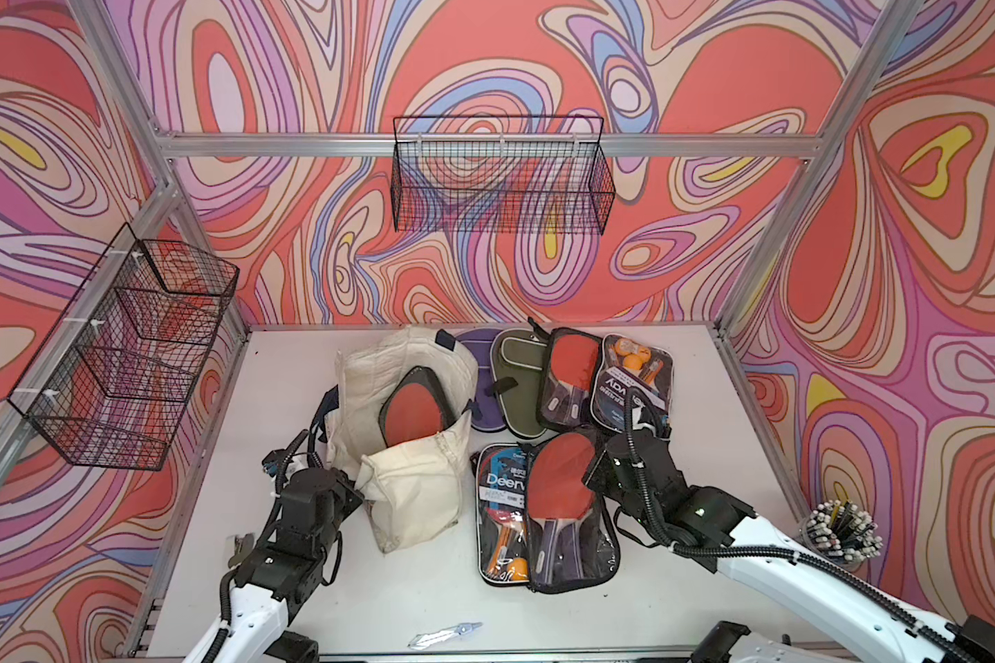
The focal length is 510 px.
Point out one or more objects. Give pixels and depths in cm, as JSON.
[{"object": "cream canvas tote bag", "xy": [411, 489], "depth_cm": 81.6}, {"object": "purple ping pong paddle case", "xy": [491, 418], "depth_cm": 104.3}, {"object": "clear red ping pong case", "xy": [571, 372], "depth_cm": 108.5}, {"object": "olive ping pong paddle case", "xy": [520, 361], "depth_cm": 110.3}, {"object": "small foil wrapper", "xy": [433, 637], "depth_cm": 79.5}, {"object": "clear red paddle case", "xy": [417, 407], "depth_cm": 99.3}]
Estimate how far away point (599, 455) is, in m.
0.713
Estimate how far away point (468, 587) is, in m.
0.848
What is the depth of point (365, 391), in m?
1.009
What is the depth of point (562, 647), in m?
0.798
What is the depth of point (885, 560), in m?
0.805
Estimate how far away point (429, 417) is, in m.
0.947
